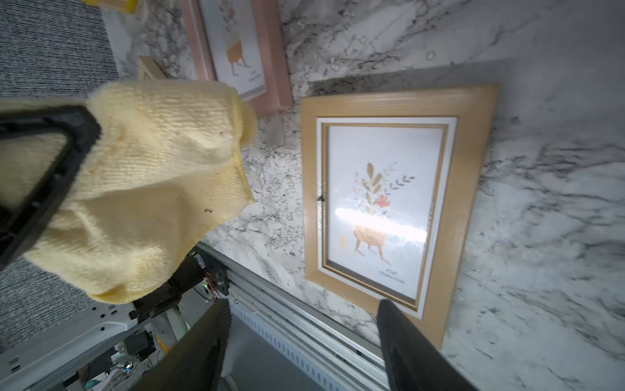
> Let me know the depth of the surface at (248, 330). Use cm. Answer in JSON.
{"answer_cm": 45.9}
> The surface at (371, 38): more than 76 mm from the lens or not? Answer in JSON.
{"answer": true}
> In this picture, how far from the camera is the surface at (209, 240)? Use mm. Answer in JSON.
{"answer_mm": 459}
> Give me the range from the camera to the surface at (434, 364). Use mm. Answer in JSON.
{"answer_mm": 61}
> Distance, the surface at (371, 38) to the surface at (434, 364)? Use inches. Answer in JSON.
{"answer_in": 7.7}
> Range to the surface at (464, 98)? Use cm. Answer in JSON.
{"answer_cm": 13.6}
